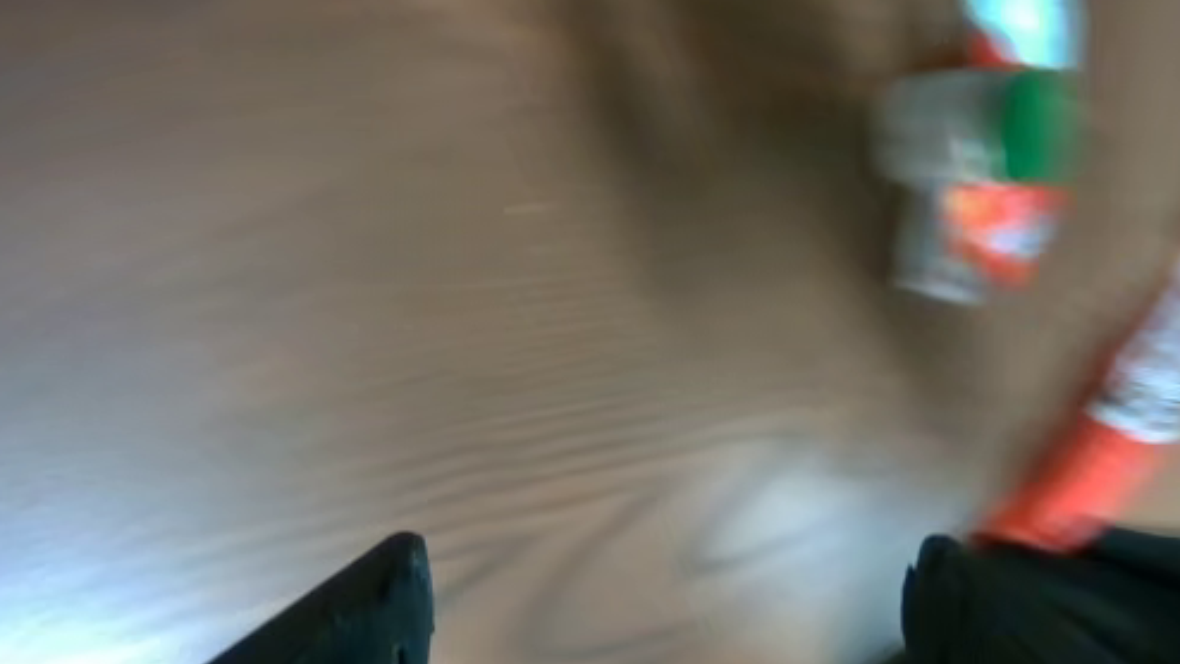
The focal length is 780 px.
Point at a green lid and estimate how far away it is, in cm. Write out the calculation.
Pixel: (1035, 125)
Edges: (1036, 70), (1036, 182)
Apparent size = 182 - 70 = 112 px
True size ~ 6.0 cm
Depth = focal length * true size / apparent size = 780 * 6.0 / 112 = 41.8 cm
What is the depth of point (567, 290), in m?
0.305
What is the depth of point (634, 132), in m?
0.322
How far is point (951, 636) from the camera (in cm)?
7.9
